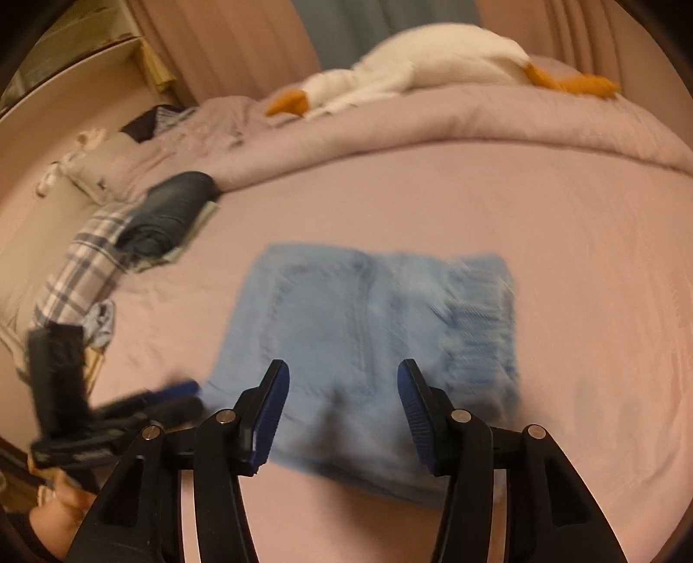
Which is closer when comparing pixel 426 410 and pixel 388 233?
pixel 426 410

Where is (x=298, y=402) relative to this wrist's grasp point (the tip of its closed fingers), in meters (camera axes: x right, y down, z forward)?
(-0.035, 0.039, 0.050)

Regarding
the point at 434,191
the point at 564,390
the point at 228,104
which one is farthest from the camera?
the point at 228,104

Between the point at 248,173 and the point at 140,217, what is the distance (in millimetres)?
263

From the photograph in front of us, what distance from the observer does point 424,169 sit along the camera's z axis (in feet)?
1.12

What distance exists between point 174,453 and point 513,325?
209 mm

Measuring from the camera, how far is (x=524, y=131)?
299mm

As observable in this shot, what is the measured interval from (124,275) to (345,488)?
75.8 cm

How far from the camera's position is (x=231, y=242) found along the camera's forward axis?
1.304 feet

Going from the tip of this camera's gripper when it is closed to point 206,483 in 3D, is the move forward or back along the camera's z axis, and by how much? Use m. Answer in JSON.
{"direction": "back", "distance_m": 0.083}

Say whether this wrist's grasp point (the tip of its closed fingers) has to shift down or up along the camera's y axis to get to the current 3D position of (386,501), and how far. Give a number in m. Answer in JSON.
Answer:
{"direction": "down", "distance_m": 0.089}

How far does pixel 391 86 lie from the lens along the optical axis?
1.439 feet

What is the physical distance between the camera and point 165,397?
0.512 ft

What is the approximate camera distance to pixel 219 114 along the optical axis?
87.6 centimetres

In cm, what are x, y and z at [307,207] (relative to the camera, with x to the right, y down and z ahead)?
(-5.7, -13.2, 37.9)

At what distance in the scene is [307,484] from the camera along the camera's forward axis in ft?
0.49

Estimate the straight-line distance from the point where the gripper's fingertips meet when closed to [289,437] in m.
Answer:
0.08

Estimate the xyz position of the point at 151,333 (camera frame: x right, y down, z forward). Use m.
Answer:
(-0.296, 0.056, 0.327)

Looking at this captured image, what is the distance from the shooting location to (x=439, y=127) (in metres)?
0.36

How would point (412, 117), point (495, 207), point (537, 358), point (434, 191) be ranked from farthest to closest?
point (412, 117) → point (434, 191) → point (495, 207) → point (537, 358)

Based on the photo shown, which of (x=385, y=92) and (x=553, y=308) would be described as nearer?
(x=553, y=308)

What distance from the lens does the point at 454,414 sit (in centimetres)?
7.4

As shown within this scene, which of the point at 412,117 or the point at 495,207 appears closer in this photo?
the point at 495,207

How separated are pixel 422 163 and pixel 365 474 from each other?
0.39 metres

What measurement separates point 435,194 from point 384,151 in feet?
0.59

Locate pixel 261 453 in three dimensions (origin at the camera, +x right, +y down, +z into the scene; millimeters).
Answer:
(-26, 48, 69)

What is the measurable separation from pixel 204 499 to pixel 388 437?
125 millimetres
